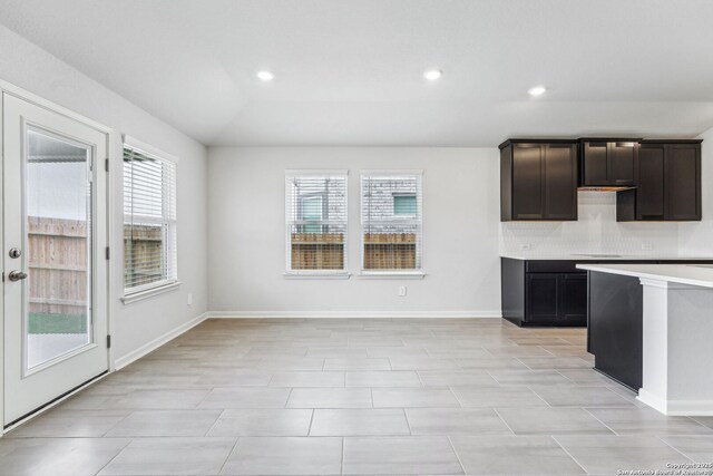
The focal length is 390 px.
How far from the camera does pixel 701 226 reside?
212 inches

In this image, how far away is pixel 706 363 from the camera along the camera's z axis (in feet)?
8.41

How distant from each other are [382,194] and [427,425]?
11.9 ft

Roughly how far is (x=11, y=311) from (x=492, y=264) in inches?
204

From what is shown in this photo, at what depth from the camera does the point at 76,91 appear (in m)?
2.96

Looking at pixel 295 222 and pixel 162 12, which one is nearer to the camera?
pixel 162 12

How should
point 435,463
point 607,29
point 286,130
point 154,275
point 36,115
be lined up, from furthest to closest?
point 286,130 → point 154,275 → point 607,29 → point 36,115 → point 435,463

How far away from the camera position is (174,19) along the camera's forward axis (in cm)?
283

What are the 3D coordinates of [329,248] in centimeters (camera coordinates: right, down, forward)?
(-39, 14, 558)

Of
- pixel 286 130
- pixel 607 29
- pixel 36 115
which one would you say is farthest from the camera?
pixel 286 130

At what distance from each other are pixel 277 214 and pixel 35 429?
143 inches

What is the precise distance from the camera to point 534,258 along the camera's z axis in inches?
195

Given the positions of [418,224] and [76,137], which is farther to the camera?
[418,224]

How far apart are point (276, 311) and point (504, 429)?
3.79m

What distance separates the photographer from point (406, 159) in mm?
5559

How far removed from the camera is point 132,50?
2.98 m

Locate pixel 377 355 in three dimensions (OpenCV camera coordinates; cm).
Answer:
(20, 116, 383)

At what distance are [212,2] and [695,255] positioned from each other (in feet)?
21.6

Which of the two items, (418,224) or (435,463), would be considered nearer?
(435,463)

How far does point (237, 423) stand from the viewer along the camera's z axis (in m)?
2.44

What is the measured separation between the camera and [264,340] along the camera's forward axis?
4.36 meters

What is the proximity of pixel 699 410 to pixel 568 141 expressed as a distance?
3662mm

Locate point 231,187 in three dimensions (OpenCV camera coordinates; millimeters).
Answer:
(-1795, -718, 5547)
